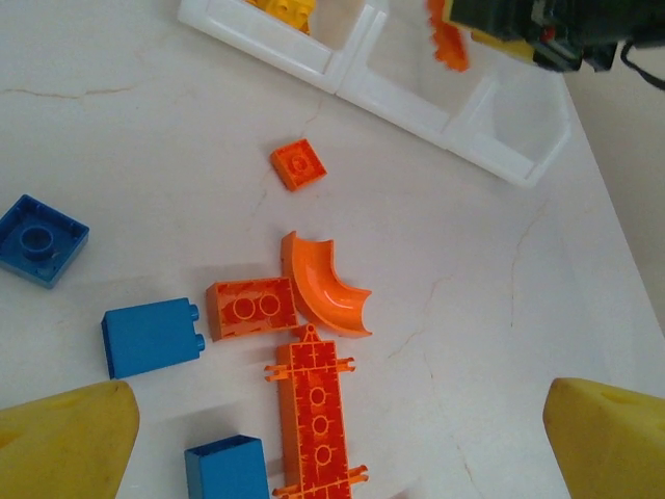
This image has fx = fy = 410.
1. A crop window is centered on the small square @ (298, 166). To re-center it on the blue brick @ (43, 239), which way should it slide, left or right?
A. left
B. right
A
2. One statement says the blue brick @ (43, 239) is right of the image centre; another says it is left. Which should be rejected, the second or the first?
A. the second
B. the first
B
